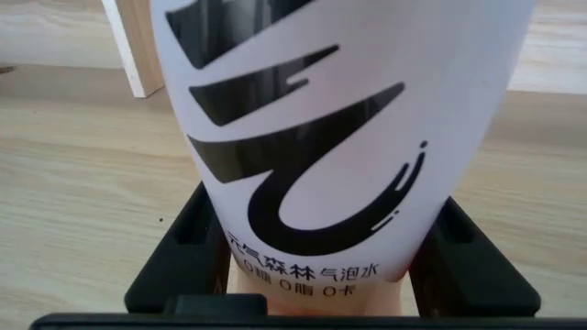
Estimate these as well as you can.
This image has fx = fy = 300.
For this image, is the camera closer to the spot at pixel [88, 301] or not, when compared with the bottle at [330, 137]?
Answer:
no
Let me know the depth of the spot at pixel [60, 88].
Answer:
Looks like 44.9 centimetres.
how far away is the spot at pixel [32, 302] from the camera in this shot
Answer:
It's 17.2 centimetres away.
Say the depth of the spot at pixel [384, 256].
Answer:
Somewhere near 7.3 centimetres.
